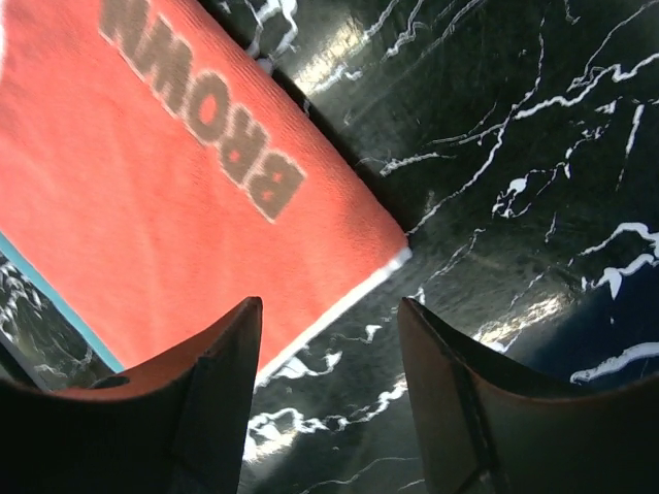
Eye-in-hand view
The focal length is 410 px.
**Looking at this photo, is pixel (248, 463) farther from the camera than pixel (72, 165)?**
yes

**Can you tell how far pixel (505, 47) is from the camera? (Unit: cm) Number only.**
16

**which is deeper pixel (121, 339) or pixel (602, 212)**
pixel (121, 339)

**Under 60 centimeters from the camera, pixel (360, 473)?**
yes

